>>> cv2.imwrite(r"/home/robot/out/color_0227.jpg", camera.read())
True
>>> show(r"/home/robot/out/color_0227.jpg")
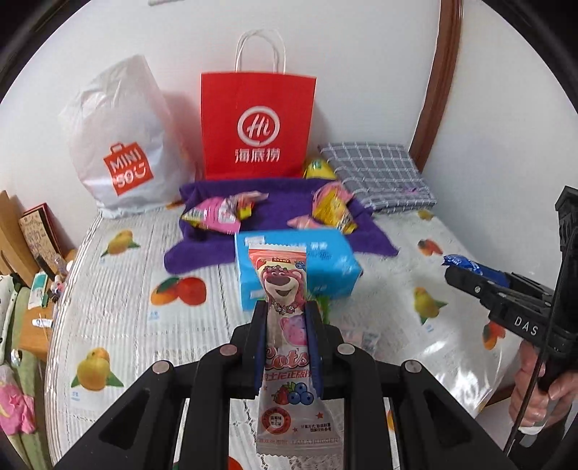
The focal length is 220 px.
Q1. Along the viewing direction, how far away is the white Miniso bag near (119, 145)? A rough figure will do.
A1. It's about 28 centimetres away.

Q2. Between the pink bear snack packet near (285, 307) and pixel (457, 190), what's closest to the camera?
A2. I'd say the pink bear snack packet near (285, 307).

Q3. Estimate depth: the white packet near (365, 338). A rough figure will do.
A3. I'd say 24 centimetres.

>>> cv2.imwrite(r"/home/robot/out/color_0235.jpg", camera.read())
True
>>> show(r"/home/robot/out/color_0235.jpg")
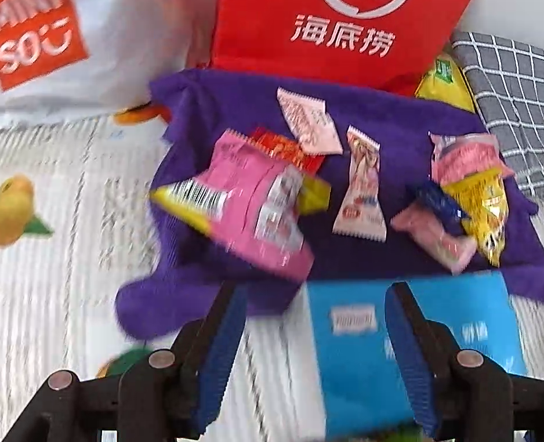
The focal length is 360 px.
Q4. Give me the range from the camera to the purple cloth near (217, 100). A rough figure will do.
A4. It's about 31 centimetres away.

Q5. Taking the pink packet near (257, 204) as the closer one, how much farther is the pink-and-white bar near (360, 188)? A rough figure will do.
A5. The pink-and-white bar near (360, 188) is 7 centimetres farther back.

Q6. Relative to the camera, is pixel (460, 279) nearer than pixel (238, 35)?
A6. yep

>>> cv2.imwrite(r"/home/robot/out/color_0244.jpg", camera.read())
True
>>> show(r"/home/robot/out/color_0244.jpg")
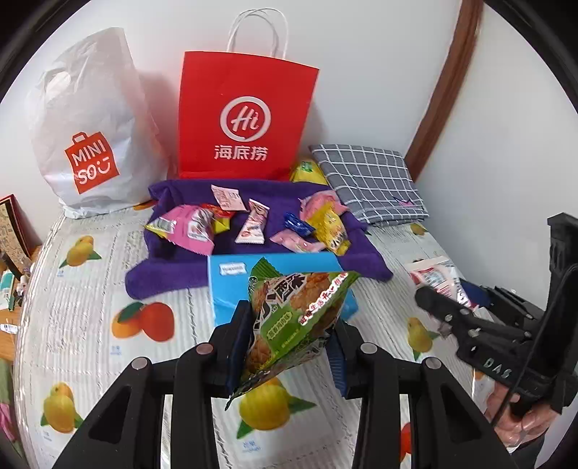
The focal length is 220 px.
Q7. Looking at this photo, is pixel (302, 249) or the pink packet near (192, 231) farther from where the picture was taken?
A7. Probably pixel (302, 249).

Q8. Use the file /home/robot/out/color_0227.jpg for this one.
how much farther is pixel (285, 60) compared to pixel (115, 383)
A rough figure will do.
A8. It's 21 centimetres deeper.

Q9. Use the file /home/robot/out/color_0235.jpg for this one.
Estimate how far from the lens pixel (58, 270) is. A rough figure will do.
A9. About 22 centimetres from the camera.

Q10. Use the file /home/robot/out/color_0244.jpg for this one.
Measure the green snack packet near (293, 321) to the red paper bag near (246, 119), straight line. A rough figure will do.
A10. Just about 35 centimetres.

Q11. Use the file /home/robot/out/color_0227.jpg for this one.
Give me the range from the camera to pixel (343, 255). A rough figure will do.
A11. Depth: 28 centimetres.

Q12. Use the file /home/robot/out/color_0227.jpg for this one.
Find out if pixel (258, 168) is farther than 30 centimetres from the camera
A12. yep

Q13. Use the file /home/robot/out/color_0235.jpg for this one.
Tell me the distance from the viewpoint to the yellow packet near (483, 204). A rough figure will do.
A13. Around 27 centimetres.

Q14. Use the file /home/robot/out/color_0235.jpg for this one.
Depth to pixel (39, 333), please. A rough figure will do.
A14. I'd estimate 19 centimetres.

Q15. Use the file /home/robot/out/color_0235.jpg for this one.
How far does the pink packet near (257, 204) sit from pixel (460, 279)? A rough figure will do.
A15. I get 14 centimetres.

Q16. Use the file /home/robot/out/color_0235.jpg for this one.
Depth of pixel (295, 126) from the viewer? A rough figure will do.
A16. Looks like 30 centimetres.

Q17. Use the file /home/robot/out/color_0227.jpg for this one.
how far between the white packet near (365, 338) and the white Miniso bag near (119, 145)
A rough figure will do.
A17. Somewhere around 49 centimetres.

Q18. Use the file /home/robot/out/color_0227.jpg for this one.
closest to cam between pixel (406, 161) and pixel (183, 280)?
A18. Pixel (183, 280) is closest.

